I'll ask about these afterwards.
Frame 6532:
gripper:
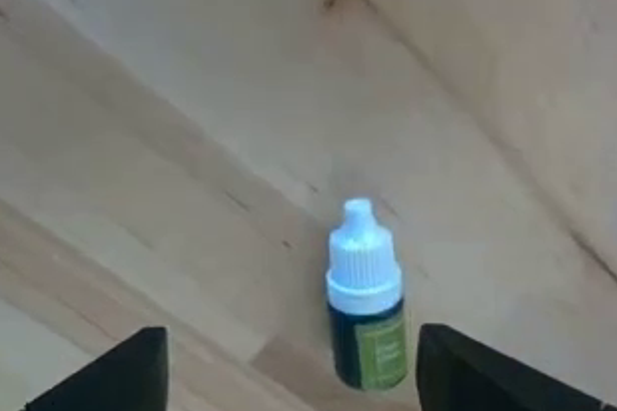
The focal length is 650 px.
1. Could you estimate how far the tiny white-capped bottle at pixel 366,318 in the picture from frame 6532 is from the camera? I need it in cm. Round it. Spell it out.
Fifteen centimetres.
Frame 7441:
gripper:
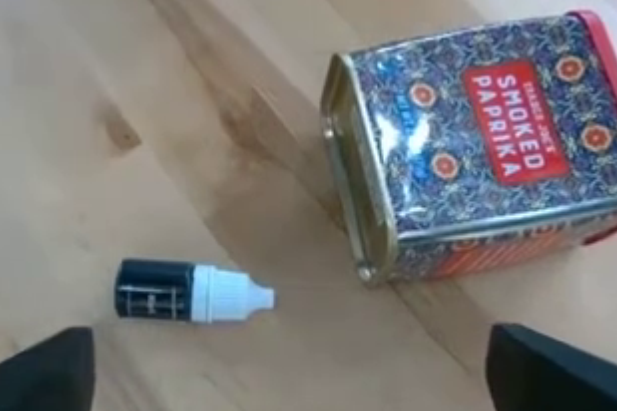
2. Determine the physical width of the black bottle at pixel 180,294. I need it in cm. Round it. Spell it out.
Two centimetres.
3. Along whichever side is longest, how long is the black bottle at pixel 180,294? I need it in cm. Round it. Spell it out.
Five centimetres.
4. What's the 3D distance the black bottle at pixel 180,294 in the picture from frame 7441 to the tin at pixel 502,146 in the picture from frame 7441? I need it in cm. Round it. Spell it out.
Ten centimetres.
